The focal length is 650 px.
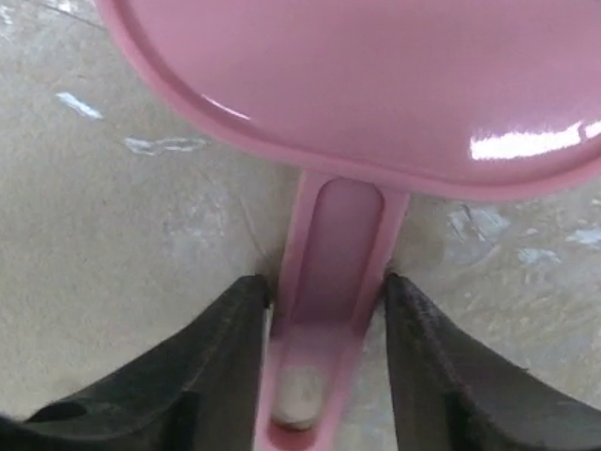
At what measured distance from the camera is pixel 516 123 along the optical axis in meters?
0.11

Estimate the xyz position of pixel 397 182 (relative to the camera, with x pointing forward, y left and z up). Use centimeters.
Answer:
(12.2, -1.8, 0.8)

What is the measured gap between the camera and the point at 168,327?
160 mm

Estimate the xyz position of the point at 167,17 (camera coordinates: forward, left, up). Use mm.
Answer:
(111, 23, 36)

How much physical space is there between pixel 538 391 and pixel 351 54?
0.06 meters

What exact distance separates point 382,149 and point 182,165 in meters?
0.05

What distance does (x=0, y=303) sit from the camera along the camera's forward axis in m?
0.16

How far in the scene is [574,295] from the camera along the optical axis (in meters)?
0.15

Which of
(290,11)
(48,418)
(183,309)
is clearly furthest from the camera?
(183,309)

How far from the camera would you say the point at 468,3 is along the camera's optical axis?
10.4 cm

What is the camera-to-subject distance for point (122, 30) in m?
0.11

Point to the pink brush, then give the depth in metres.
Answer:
(382, 36), 0.108 metres

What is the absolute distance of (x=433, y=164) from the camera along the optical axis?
11.8 cm

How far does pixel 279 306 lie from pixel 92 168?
0.05m

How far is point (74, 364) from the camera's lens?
0.17 meters

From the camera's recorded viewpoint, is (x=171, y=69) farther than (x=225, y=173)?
No

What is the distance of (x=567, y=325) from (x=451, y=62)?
0.250 ft
